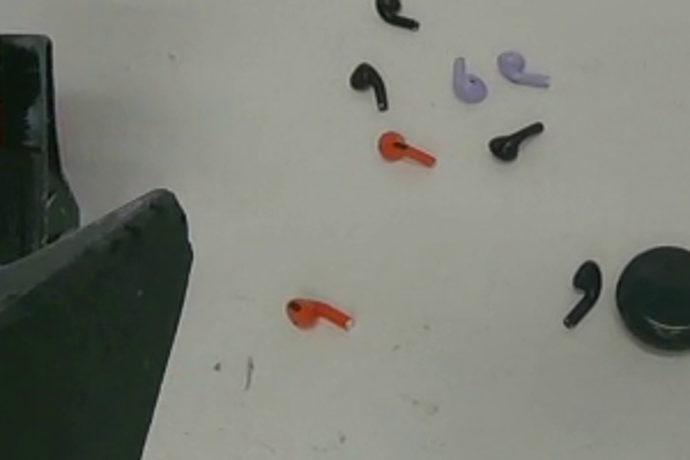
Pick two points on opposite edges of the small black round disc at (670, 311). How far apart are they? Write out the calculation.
Real size ≈ 4.8 cm
Opposite edges: (654, 248), (680, 351)
Size in pixels = √((680 − 654)² + (351 − 248)²) = 106 px
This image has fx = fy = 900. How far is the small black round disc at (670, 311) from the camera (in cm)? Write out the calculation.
Depth = focal length × real size ÷ size in pixels = 900 × 4.8 ÷ 106 = 40.8 cm
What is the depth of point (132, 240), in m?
0.124
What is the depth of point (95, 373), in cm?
11.1
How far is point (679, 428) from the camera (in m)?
0.383
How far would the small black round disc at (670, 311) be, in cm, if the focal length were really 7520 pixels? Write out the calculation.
Depth = focal length × real size ÷ size in pixels = 7520 × 4.8 ÷ 106 = 340.5 cm
